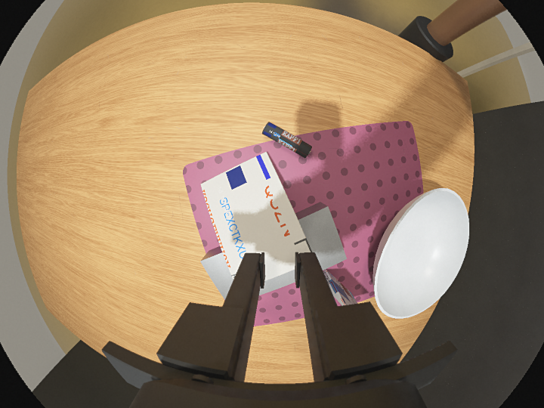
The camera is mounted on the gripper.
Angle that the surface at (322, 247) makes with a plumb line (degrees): 90°
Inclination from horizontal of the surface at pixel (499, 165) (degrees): 90°
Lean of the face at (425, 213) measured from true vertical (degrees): 55°
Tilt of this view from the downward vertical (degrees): 9°
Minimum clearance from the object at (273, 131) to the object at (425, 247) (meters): 0.107 meters
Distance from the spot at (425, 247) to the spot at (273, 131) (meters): 0.254 meters
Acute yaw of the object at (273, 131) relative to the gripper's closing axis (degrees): 31°
